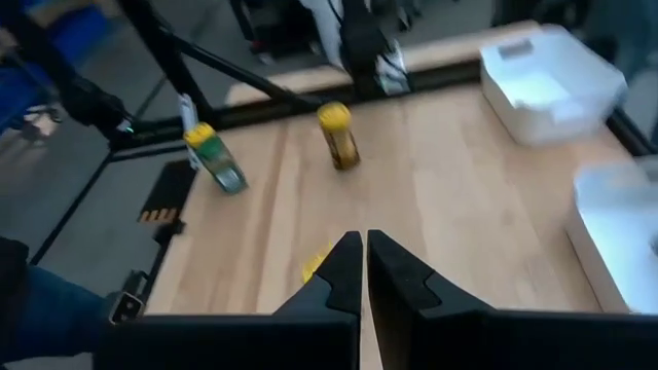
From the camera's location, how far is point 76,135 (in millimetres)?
2780

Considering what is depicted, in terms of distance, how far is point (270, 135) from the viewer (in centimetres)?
70.5

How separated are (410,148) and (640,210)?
313 millimetres

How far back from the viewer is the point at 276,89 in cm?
67.7

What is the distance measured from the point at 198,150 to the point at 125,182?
76.76 inches

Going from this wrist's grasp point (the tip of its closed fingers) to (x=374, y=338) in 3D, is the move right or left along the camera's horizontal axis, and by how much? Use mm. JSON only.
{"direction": "right", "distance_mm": 42}

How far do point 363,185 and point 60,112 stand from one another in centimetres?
359.0

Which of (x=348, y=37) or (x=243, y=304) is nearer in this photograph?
(x=243, y=304)

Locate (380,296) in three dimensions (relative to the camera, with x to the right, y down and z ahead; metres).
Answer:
(0.013, 0.028, 0.083)

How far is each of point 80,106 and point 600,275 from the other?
3.105ft

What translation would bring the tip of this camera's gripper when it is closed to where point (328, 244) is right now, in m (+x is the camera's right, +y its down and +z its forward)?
(-0.013, 0.066, 0.383)

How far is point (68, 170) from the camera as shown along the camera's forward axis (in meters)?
2.433

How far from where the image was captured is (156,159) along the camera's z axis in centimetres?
222.7

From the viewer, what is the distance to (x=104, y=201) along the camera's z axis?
2.064 metres

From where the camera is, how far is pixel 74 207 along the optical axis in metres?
2.108

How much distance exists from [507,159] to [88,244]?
2138 mm

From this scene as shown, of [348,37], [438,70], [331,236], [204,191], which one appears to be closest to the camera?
[331,236]

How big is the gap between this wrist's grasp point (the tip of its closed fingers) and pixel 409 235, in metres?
0.376

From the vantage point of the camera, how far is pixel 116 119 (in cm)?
76.5

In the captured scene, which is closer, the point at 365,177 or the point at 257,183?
the point at 365,177

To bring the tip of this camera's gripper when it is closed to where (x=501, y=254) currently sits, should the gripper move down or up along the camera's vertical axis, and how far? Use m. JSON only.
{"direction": "down", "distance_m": 0.067}

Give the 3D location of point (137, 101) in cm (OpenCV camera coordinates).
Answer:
(-161.5, -71.5, 275.8)

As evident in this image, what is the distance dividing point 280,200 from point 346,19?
1.105 feet

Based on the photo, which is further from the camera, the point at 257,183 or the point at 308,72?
the point at 308,72

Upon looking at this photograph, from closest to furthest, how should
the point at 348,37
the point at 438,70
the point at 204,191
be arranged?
the point at 348,37 → the point at 204,191 → the point at 438,70

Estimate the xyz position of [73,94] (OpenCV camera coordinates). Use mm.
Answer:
(-548, -198, 701)

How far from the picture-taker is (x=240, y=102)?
781 millimetres
